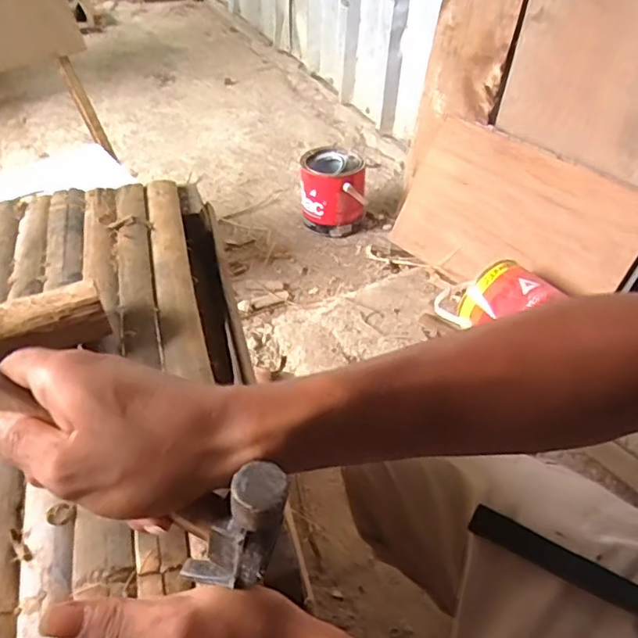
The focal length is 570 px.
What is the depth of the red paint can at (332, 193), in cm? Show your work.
Endpoints: (332, 147), (332, 228)
True size ≈ 18.8 cm
Size in pixels = 228 − 147 = 81 px
Depth = focal length × true size / size in pixels = 570 × 18.8 / 81 = 132.3 cm
